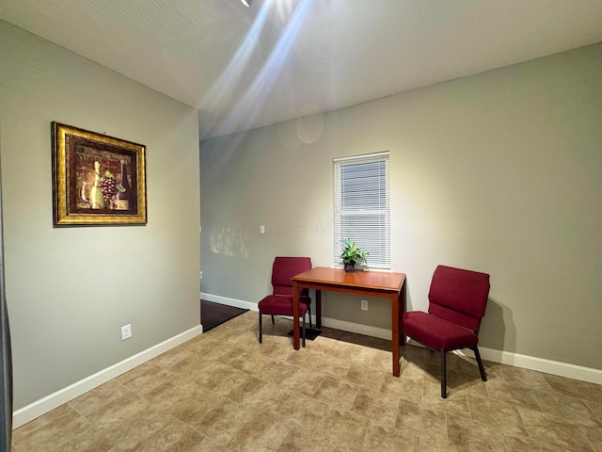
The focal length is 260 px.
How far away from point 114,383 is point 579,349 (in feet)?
12.5

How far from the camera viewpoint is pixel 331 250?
10.4ft

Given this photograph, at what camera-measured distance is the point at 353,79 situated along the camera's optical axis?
2.46 metres

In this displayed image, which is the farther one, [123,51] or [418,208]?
[418,208]

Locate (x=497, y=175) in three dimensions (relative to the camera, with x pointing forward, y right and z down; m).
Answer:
(2.35, 1.78, -0.46)

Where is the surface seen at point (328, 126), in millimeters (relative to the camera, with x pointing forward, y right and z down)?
(3150, 338, -1210)

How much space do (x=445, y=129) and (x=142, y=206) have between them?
3033 mm

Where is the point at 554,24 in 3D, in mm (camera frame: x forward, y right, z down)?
(1814, 1780, -1417)

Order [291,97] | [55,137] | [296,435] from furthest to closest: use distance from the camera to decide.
1. [291,97]
2. [55,137]
3. [296,435]

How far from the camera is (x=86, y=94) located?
2.06 meters

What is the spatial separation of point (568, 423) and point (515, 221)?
146 centimetres

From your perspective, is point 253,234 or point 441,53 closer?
point 441,53

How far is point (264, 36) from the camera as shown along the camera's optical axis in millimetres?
1900

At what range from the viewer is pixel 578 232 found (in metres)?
2.09

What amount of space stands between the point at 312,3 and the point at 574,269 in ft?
9.25

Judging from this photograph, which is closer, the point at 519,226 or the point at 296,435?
the point at 296,435

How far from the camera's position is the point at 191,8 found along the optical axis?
1648 mm

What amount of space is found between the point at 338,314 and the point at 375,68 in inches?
103

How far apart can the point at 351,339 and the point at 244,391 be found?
1303mm

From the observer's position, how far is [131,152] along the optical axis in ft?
7.74

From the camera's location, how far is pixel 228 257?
3.98m

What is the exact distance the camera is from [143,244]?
249 cm

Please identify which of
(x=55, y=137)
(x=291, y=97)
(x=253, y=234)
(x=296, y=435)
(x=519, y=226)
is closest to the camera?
(x=296, y=435)
